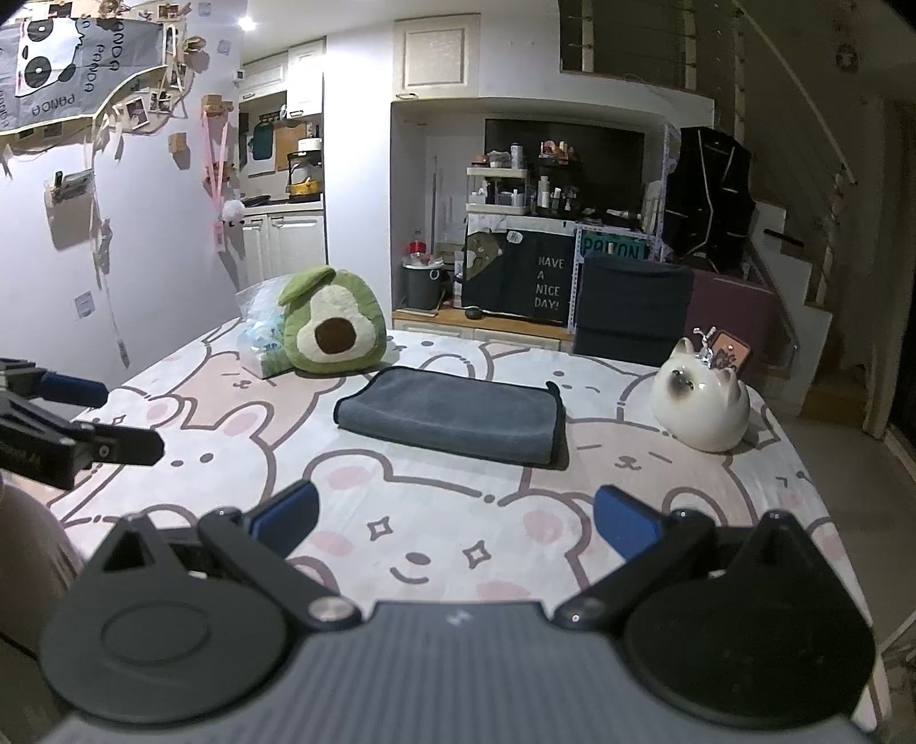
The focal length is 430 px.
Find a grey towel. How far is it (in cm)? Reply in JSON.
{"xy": [424, 409], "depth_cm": 59.9}
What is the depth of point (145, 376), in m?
0.689
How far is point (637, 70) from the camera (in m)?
1.534
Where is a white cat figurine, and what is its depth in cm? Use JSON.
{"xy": [701, 404], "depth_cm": 51.7}
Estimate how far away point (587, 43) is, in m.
1.514
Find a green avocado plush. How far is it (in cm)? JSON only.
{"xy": [335, 321], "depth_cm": 68.5}
